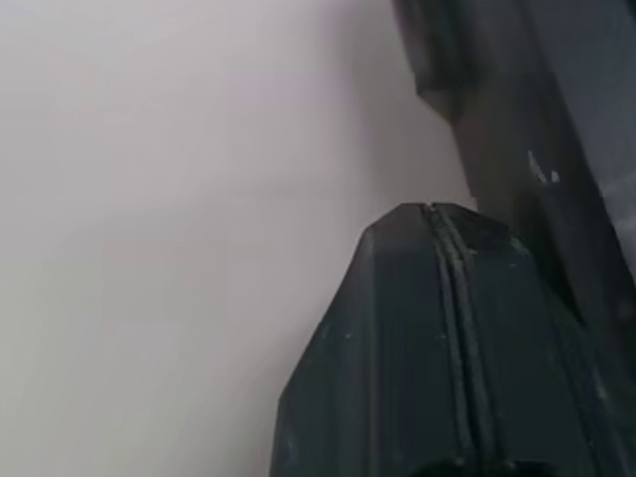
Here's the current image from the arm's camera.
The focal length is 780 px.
<question>Range to the spot at (x=269, y=75)? [centimeters] A rough figure will do. Return JSON.</question>
<answer>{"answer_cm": 11}</answer>
<question>Between the spot at (x=269, y=75) and the spot at (x=582, y=395), how far is it? [centimeters] A rough figure will do. Return JSON.</question>
<answer>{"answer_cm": 7}</answer>
<question>Q: distance between the spot at (x=300, y=137) and the spot at (x=507, y=173)? [centimeters] A rough figure will do. Return JSON.</question>
<answer>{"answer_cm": 3}</answer>
<question>What depth does the camera see the spot at (x=546, y=376) at? [centimeters] A rough figure will do. Return JSON.</question>
<answer>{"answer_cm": 6}</answer>
<question>The spot at (x=515, y=90) and the spot at (x=318, y=257): distance? [centimeters] A rough figure will do. Return JSON.</question>
<answer>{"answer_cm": 3}</answer>
<question>What depth does the camera see the spot at (x=582, y=395) at? [centimeters] A rough figure will do. Return JSON.</question>
<answer>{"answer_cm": 6}</answer>
<question>which is nearer, the spot at (x=300, y=137) or the spot at (x=507, y=173)
Return JSON.</question>
<answer>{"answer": "spot at (x=507, y=173)"}</answer>
<question>What is the depth value of the spot at (x=515, y=90)? [centimeters] A rough figure will do. Return JSON.</question>
<answer>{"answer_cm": 9}</answer>
